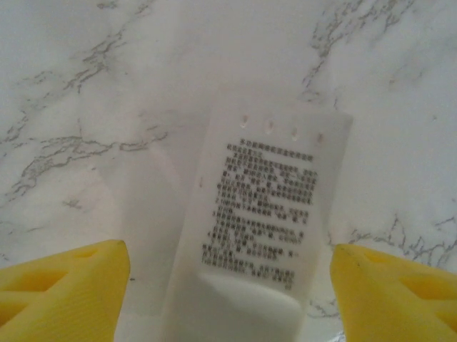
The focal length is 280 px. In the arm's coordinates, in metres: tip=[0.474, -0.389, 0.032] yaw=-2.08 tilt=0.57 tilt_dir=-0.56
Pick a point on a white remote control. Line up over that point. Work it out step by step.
White remote control: at (264, 206)
Going straight down, the gripper lands at: (230, 256)
Offset right in the picture ≈ 0.011 m
Offset up in the picture ≈ 0.018 m
Picture right, in the arm's axes = (cos(yaw), sin(yaw)) = (cos(-2.08), sin(-2.08)) = (-0.487, -0.873)
Picture up, in the arm's axes = (-sin(yaw), cos(yaw)) = (0.873, -0.487)
Move = offset right × picture right + offset up × picture up = 0.011 × (-0.487, -0.873) + 0.018 × (0.873, -0.487) = (0.010, -0.018) m
New position = tip + move = (0.474, -0.389) + (0.010, -0.018) = (0.484, -0.407) m
Distance to move = √(0.010² + (-0.018)²) = 0.021 m
Already lined up (within 0.02 m)? 0.021 ≥ 0.02, so no
